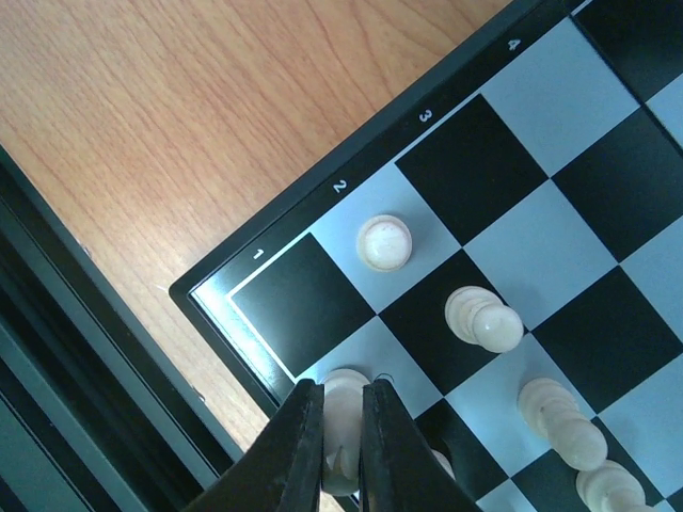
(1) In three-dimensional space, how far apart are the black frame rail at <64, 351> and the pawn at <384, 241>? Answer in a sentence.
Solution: Measured in 3D, the distance from the black frame rail at <64, 351> to the pawn at <384, 241> is 0.145 m.
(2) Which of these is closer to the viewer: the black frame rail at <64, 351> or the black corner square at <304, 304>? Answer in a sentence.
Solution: Out of the black frame rail at <64, 351> and the black corner square at <304, 304>, closest to the camera is the black corner square.
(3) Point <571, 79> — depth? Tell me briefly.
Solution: The camera depth at point <571, 79> is 0.117 m.
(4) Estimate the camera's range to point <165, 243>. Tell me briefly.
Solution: The distance from the camera to point <165, 243> is 0.143 m.
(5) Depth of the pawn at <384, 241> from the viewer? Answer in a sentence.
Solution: The picture puts the pawn at <384, 241> at a depth of 0.095 m.
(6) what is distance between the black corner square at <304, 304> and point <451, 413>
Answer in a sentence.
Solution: Point <451, 413> lies at a distance from the black corner square at <304, 304> of about 0.054 m.
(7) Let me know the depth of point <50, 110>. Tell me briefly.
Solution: Measured from the camera, point <50, 110> is 0.143 m away.
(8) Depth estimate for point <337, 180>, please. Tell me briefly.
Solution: The range from the camera to point <337, 180> is 0.123 m.
